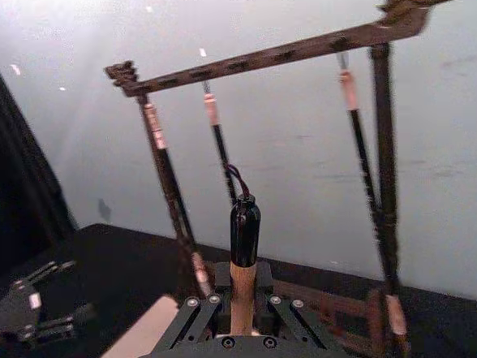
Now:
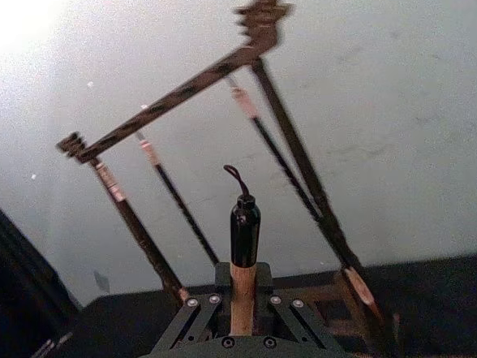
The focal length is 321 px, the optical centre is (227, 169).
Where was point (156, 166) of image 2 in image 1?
[214, 126]
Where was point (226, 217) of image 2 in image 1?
[252, 190]
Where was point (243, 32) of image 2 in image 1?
[381, 7]
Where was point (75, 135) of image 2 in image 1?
[130, 64]
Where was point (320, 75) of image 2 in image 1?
[413, 75]
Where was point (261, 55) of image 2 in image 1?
[392, 41]
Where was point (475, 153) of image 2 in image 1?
out of view
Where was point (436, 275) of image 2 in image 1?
[456, 314]
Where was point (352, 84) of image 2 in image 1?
[447, 95]
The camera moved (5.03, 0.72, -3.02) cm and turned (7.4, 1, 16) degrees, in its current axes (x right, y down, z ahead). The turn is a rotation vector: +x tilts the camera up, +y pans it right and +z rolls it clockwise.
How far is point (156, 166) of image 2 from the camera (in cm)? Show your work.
In image 1: (214, 126)
Lens distortion: small
With the camera's turn undone = (214, 126) rotated by (-7.4, -1, -16) degrees = (203, 173)
Parallax in x = 203 − 156 = 47 px
Pixels from centre = 203 − 227 = -24 px
Depth = (focal length × move right − pixels from centre × move ahead) ÷ parallax = (321 × 5.03 − (-24) × (-3.02)) ÷ 47 = (1614.63 − 72.48) ÷ 47 = 1542.15 ÷ 47 = 32.8 cm
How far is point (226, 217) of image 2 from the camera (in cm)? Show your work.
In image 1: (252, 190)
Lens distortion: small
With the camera's turn undone = (252, 190) rotated by (-7.4, -1, -16) degrees = (257, 225)
Parallax in x = 257 − 226 = 31 px
Pixels from centre = 257 − 227 = 30 px
Depth = (focal length × move right − pixels from centre × move ahead) ÷ parallax = (321 × 5.03 − 30 × (-3.02)) ÷ 31 = (1614.63 − (-90.6)) ÷ 31 = 1705.23 ÷ 31 = 55.0 cm
